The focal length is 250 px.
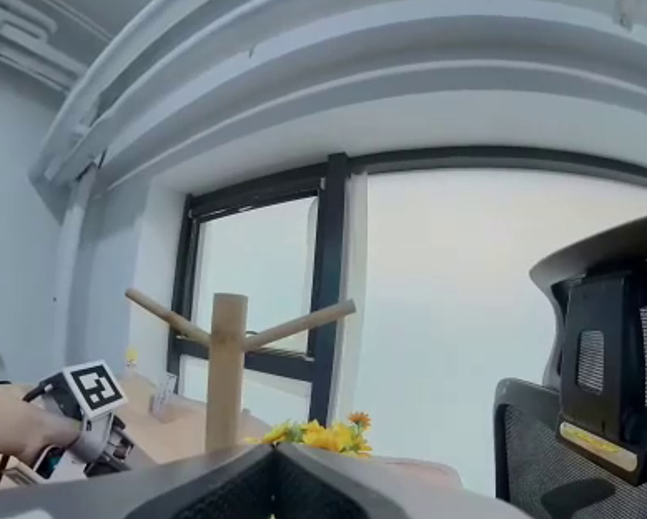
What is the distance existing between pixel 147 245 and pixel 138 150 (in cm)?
59.1

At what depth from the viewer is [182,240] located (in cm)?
129.8

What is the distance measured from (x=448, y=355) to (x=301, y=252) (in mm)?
702

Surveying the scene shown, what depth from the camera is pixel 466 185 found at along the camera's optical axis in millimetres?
956

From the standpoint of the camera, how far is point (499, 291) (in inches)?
32.25

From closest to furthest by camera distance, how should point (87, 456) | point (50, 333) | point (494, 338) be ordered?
point (87, 456) < point (494, 338) < point (50, 333)

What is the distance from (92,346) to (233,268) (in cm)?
107.1

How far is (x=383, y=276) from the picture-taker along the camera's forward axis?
97.4 cm

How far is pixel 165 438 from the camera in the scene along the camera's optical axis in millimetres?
427

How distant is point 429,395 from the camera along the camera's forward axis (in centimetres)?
79.7

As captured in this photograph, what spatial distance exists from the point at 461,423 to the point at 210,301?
1257 millimetres

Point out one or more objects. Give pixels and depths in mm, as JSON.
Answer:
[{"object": "mug tree", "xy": [225, 356], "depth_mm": 123}]

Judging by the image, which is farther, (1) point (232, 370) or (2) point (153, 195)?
(2) point (153, 195)

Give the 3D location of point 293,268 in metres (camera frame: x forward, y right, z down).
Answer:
(1.097, -0.129, 0.038)

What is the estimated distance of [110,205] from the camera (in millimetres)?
1324

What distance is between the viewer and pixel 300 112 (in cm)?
87.7

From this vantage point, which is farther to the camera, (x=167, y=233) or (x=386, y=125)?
(x=167, y=233)

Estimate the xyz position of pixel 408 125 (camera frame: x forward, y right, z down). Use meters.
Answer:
(0.873, 0.302, -0.472)
